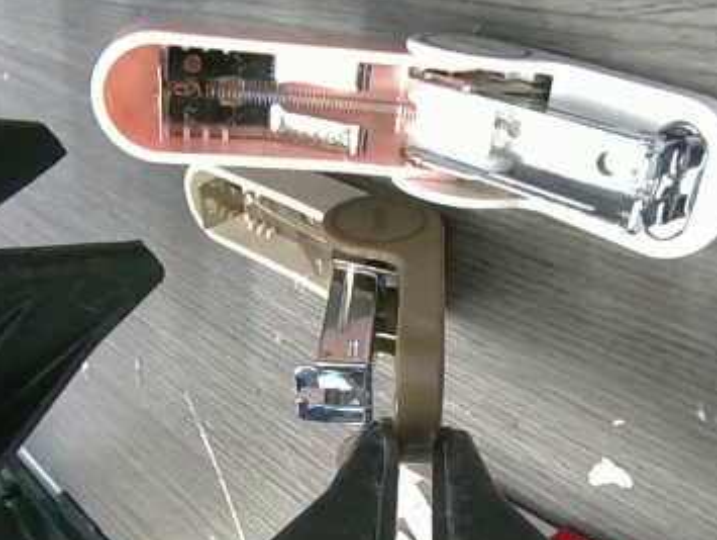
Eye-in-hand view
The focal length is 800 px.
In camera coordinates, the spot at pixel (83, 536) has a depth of 17 inches.
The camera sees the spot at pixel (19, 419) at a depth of 9 inches.
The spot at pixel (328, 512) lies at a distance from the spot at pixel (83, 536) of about 15 inches.
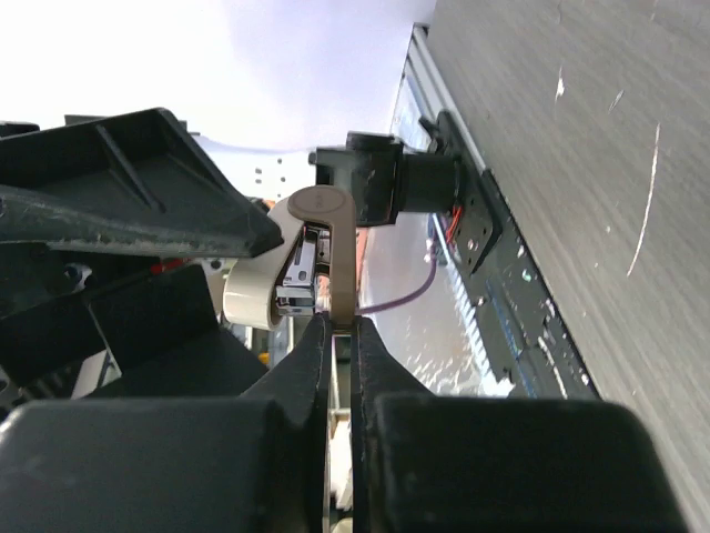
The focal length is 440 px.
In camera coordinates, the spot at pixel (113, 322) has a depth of 7 inches.
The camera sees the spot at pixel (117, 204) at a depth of 5 inches.
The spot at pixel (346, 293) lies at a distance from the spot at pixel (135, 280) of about 4 inches.
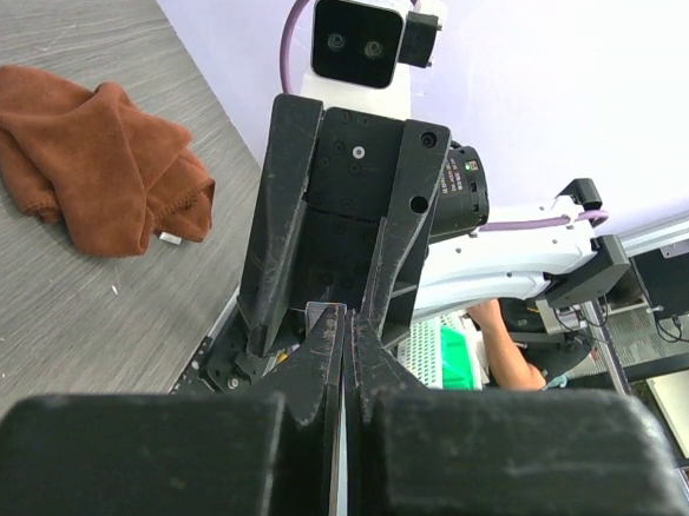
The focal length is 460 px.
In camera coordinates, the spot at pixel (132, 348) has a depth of 15 inches.
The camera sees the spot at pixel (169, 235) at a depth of 18 inches.
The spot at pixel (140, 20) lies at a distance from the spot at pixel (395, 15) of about 19 inches.
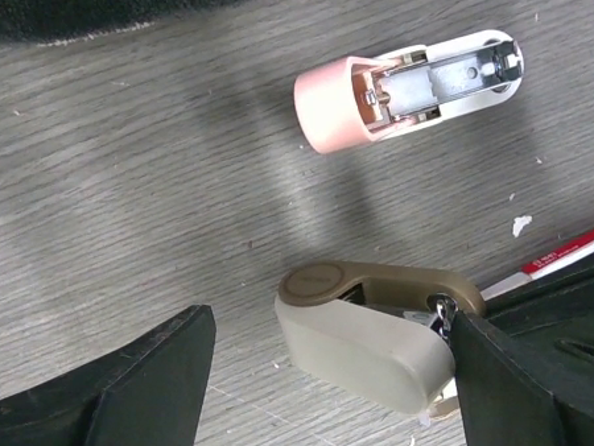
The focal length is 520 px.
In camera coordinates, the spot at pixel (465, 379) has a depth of 5 inches.
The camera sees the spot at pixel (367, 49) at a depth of 8 inches.
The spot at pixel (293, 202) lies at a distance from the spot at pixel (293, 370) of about 3 inches.
